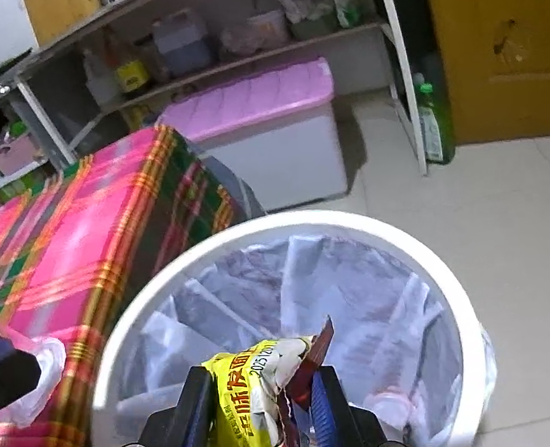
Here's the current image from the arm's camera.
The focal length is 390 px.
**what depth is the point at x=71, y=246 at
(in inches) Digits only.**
13.3

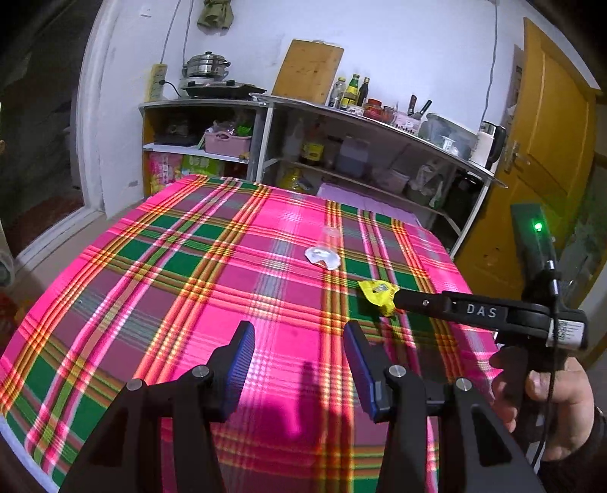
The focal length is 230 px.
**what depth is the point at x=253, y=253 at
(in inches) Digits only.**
11.2

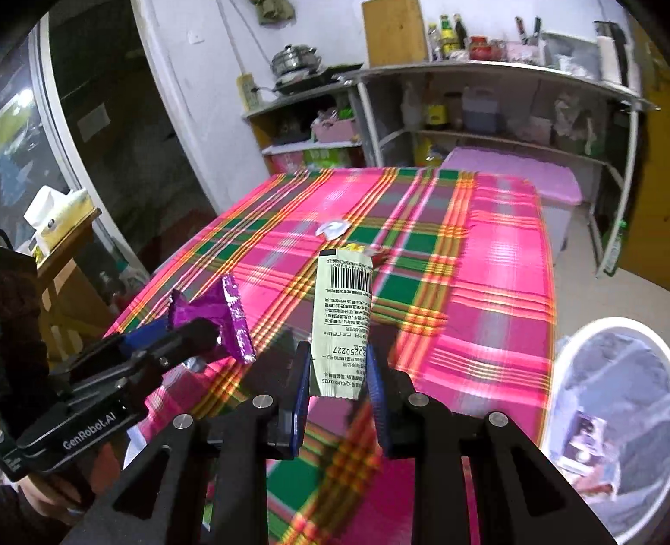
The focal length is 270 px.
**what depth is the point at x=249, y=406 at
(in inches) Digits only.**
2.8

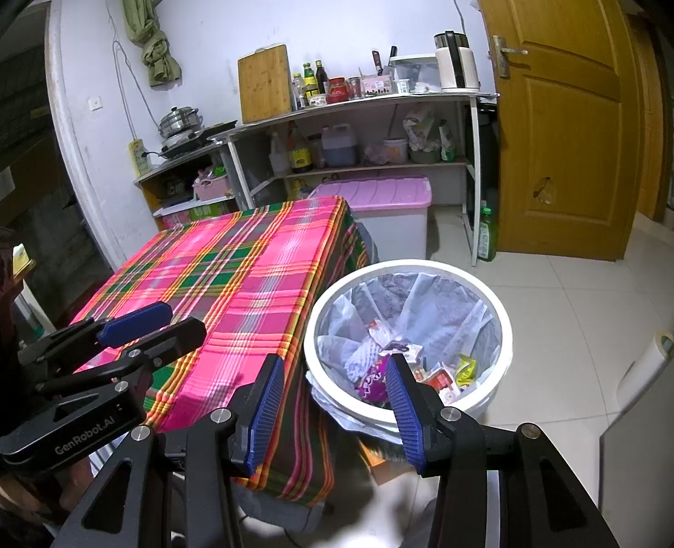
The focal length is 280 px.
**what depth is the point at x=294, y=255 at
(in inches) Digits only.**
16.8

